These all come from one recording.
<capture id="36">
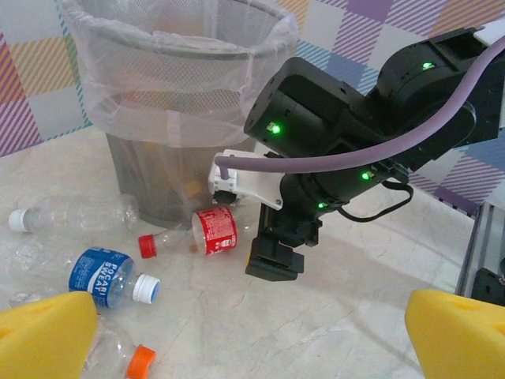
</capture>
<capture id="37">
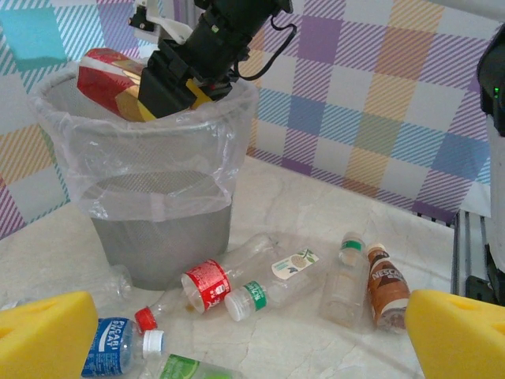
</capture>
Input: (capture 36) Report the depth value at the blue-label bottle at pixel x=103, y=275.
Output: Approx. 13.3 inches.
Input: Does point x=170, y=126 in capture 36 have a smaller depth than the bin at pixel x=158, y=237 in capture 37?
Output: Yes.
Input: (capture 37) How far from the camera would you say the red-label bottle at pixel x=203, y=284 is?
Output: Approx. 16.6 inches.
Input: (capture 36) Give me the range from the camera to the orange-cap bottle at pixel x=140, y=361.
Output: Approx. 11.9 inches.
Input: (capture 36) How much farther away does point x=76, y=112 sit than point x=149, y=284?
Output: Approx. 10.1 inches.
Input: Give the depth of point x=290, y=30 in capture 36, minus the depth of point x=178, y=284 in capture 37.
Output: -4.8 inches.
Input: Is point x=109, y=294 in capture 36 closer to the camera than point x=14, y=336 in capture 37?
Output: No.
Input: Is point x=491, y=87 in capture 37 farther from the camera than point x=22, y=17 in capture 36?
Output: No.
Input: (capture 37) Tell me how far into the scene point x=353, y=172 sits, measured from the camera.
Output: Approx. 30.8 inches.
